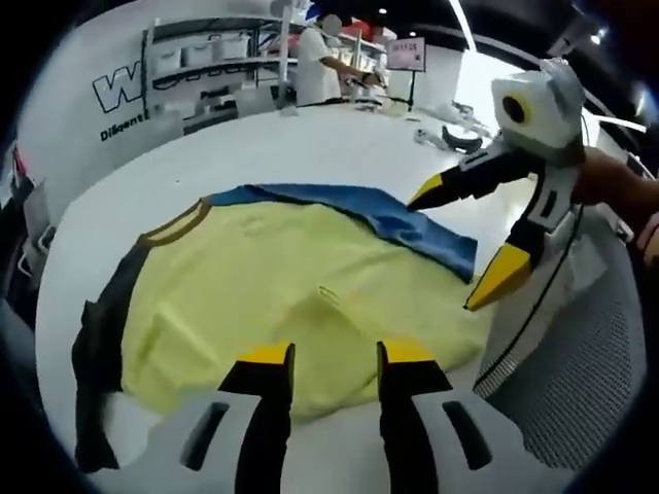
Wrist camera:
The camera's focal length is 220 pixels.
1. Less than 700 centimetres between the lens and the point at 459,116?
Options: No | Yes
Yes
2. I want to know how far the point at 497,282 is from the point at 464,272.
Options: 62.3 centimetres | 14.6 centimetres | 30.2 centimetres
14.6 centimetres
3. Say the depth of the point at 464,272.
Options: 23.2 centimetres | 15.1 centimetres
23.2 centimetres
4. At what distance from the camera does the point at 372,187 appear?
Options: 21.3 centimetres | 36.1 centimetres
36.1 centimetres
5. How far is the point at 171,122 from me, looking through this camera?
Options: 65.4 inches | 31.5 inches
31.5 inches
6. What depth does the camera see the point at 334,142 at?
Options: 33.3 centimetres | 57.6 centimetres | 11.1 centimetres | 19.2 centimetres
57.6 centimetres
